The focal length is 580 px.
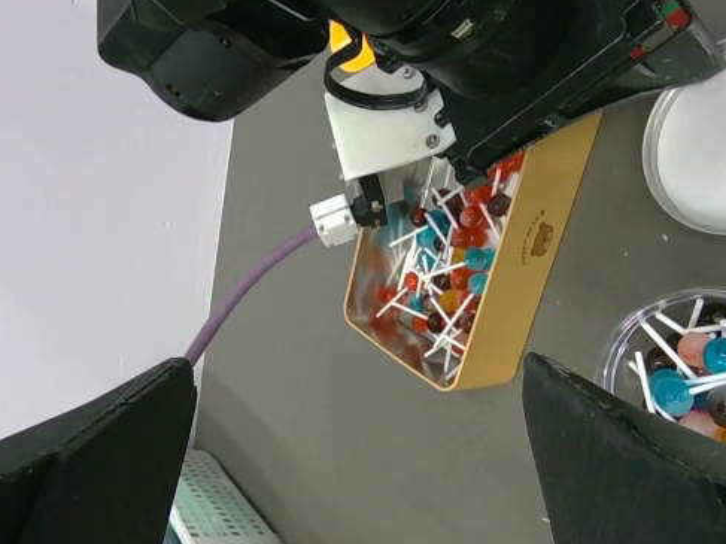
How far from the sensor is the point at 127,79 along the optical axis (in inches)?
23.47

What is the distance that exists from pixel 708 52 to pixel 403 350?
0.747 ft

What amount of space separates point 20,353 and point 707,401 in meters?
0.620

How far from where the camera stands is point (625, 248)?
0.298 meters

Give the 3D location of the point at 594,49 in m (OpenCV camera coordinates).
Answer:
(0.078, -0.075, 0.199)

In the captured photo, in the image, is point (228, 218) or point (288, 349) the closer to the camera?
point (288, 349)

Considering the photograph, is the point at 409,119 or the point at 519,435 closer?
the point at 409,119

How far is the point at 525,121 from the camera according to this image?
0.220 metres

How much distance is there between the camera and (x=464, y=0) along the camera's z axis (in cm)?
17.8

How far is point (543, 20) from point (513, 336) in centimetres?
18.3

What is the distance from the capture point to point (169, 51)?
0.200 metres

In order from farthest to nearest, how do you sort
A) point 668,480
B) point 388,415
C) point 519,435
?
1. point 388,415
2. point 519,435
3. point 668,480

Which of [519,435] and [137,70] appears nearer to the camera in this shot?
[137,70]

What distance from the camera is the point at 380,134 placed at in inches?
10.16

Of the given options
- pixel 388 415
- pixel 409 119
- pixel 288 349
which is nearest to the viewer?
pixel 409 119

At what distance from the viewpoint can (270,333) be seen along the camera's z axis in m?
0.585

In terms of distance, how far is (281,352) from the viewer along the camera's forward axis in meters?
0.567

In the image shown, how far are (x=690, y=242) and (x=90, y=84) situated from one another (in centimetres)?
55.0

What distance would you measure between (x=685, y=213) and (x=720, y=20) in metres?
0.087

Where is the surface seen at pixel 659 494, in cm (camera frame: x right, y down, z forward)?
(4.1, 3.1, 8.0)

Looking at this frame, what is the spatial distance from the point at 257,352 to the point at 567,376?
20.16 inches

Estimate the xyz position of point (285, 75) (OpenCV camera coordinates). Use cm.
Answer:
(-2.8, -7.0, 20.8)

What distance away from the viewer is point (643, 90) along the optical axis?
10.13 inches
